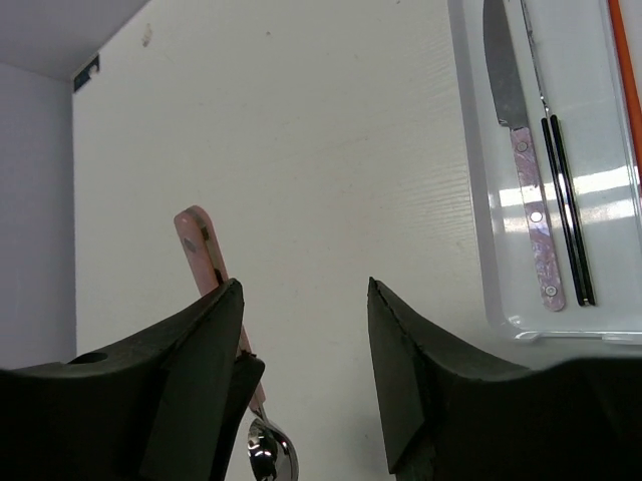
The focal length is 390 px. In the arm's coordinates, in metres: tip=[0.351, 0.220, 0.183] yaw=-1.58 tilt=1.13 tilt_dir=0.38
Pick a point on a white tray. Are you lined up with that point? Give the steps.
White tray: pixel (574, 35)
Spot straight below the gripper: (461, 289)
Error right in the image ~ 0.078 m
Error up in the image ~ 0.156 m
Image right, in the arm's axes = (cos(yaw), sin(yaw)) = (cos(-1.58), sin(-1.58)) = (-0.009, -1.000)
Image up, in the arm's axes = (-sin(yaw), cos(yaw)) = (1.000, -0.009)
Move = error right * image right + error up * image up = 0.078 * (-0.009, -1.000) + 0.156 * (1.000, -0.009) = (0.155, -0.079) m
New position = tip + move = (0.351, 0.220) + (0.155, -0.079) = (0.506, 0.141) m
Length of the move = sqrt(0.155**2 + (-0.079)**2) = 0.174 m
Lined up (within 0.02 m)? 0.174 >= 0.02, so no
